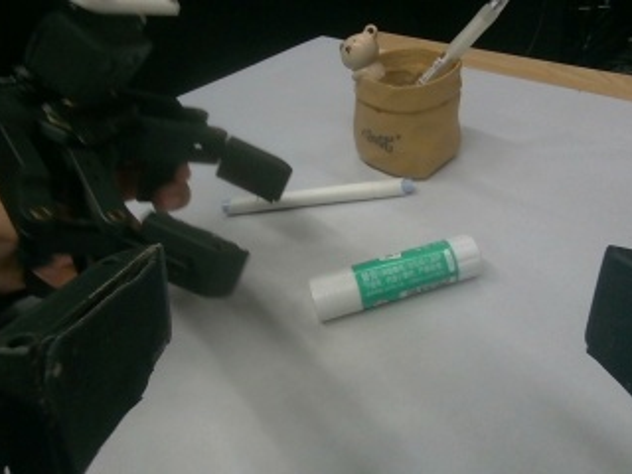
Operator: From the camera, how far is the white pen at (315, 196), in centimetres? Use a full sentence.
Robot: The camera sees the white pen at (315, 196) at a depth of 32.3 cm.
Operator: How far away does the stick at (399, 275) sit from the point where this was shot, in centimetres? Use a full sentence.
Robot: The stick at (399, 275) has a depth from the camera of 23.1 cm.
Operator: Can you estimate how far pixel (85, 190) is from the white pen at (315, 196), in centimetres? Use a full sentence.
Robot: As the crow flies, the white pen at (315, 196) to pixel (85, 190) is 17.7 cm.
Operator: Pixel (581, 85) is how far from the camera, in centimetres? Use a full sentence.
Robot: Pixel (581, 85) sits 43.3 cm from the camera.
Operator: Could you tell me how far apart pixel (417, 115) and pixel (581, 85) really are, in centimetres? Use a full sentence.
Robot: The distance of pixel (417, 115) from pixel (581, 85) is about 26.0 cm.
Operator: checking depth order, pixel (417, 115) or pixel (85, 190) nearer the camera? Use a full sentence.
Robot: For pixel (417, 115) versus pixel (85, 190), closer to the camera is pixel (85, 190).
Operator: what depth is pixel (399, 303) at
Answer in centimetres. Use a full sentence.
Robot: The photo places pixel (399, 303) at a depth of 24.4 cm.
